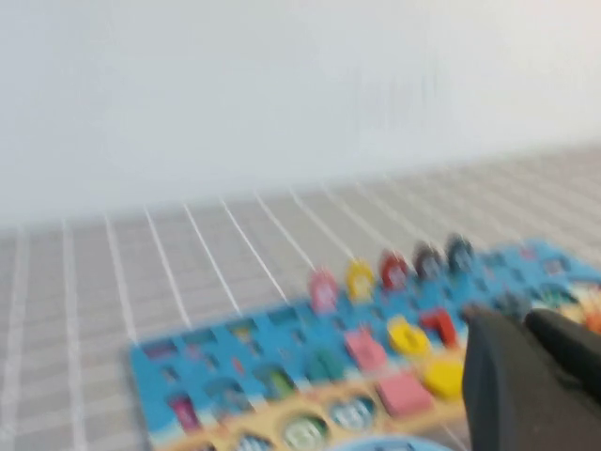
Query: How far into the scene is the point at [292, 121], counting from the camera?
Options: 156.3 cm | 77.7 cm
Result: 77.7 cm
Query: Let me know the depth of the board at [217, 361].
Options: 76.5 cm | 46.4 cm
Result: 46.4 cm
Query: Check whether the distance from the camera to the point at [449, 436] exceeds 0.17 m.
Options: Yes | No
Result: Yes
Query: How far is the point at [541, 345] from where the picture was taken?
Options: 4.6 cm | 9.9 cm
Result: 9.9 cm
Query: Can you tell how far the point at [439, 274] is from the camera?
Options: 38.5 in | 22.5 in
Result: 22.5 in
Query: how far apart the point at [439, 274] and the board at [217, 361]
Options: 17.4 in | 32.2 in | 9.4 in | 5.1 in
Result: 9.4 in
